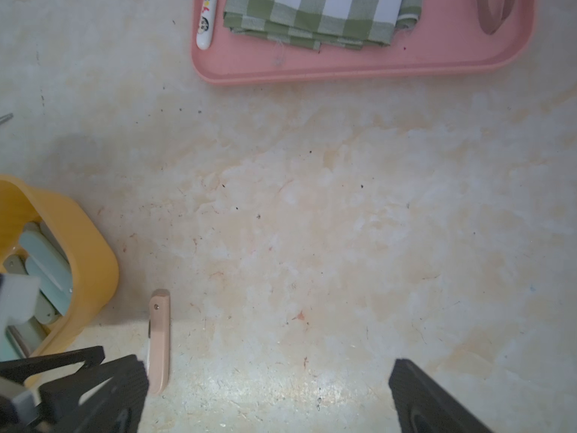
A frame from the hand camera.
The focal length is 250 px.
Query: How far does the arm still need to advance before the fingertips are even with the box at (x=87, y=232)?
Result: 0.170 meters.
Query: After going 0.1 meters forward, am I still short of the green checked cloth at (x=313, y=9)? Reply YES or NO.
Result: YES.
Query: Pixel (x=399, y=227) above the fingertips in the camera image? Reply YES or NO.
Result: YES.
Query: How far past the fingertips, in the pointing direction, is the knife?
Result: 0.125 meters.
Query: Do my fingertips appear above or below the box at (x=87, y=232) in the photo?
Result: Below.
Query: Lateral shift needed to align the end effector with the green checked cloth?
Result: 0.038 meters to the right.
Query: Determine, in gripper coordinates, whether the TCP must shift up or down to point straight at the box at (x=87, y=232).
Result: Down.
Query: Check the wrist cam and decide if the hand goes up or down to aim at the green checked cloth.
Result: Up.
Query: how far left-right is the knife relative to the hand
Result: 0.121 meters to the left.
